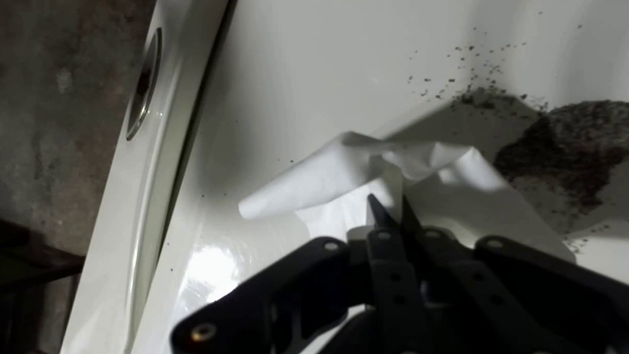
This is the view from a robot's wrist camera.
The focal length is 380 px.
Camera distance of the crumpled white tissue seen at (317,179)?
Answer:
15.6 cm
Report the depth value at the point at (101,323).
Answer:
30.4 cm
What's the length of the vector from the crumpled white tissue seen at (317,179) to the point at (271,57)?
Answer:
10.0 cm
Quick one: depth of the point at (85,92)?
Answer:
132.6 cm
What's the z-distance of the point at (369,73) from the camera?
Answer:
20.3 cm
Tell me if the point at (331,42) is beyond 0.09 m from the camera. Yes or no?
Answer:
yes
